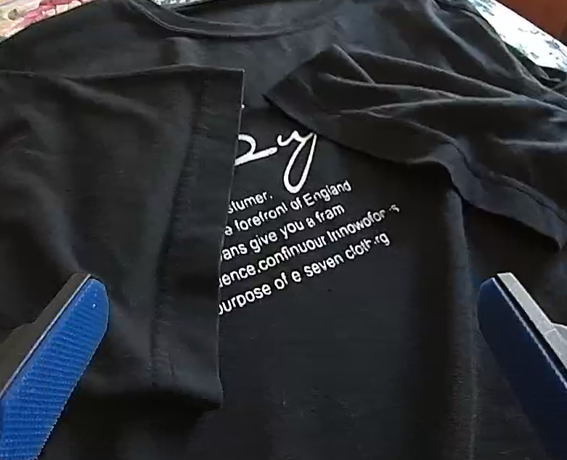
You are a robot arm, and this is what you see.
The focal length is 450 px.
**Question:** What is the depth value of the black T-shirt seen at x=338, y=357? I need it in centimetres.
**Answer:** Depth: 14.3cm.

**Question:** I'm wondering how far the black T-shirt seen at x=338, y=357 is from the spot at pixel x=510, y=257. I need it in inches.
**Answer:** Looks like 3.3in.

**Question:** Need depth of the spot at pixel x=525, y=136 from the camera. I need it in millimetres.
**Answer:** Roughly 195mm.

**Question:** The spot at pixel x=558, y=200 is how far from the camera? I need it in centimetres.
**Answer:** Maybe 18.2cm.

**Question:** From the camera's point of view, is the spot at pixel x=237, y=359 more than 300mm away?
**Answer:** No.

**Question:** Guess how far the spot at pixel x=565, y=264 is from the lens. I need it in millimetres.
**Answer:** The depth is 165mm.

